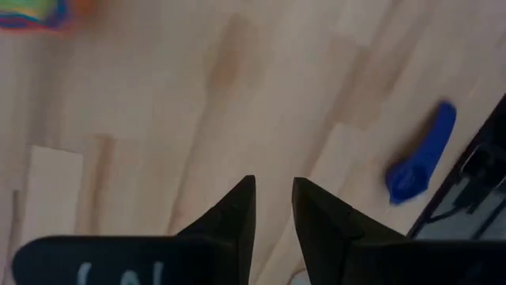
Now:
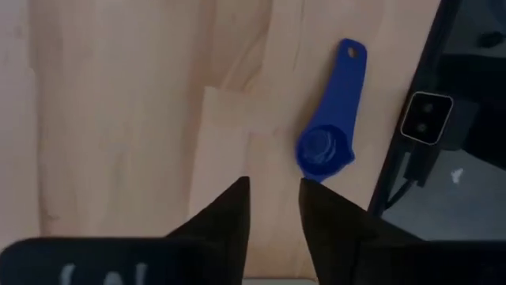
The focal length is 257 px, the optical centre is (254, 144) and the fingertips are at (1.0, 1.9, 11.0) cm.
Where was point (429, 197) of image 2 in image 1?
[474, 222]
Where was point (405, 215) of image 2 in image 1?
[445, 231]
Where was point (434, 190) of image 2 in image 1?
[480, 218]
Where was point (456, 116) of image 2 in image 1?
out of view
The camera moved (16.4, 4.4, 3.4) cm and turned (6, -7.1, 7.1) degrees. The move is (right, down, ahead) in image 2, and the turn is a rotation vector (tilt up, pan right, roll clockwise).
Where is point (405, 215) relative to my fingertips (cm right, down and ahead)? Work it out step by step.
In image 1: (445, 231)
Lens distortion: small
Corrected for the turn = (445, 231) rotated by (-6, 7.1, -7.1) degrees = (522, 244)
Disparity in x = 522 - 405 = 117 px
Pixels from centre = 522 - 254 = 268 px
Depth = (focal length × move right - pixels from centre × move ahead) / disparity = (257 × 16.4 - 268 × 3.4) / 117 = (4214.8 - 911.2) / 117 = 3303.6 / 117 = 28.2 cm
Right of the camera ≈ 16.8 cm
Down from the camera ≈ 7.9 cm
Offset = (right, down, depth) - fingertips = (16.8, 7.9, 28.2) - (1.0, 1.9, 11.0) = (15.8, 6.0, 17.2) cm
Between the fingers? no
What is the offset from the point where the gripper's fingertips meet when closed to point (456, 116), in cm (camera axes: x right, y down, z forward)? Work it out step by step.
In image 1: out of view, so can't triangulate
Estimated depth ≈ 21.0 cm
Right of the camera ≈ 16.7 cm
Down from the camera ≈ -2.3 cm
Offset = (right, down, depth) - fingertips = (16.7, -2.3, 21.0) - (1.0, 1.9, 11.0) = (15.7, -4.2, 10.0) cm
Between the fingers? no
